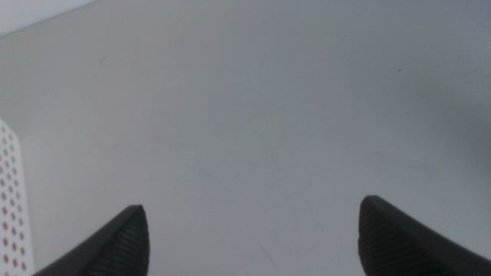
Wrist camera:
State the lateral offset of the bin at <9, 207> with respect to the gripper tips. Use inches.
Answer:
9.2 inches left.
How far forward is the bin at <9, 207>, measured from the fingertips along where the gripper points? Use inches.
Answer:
7.6 inches.
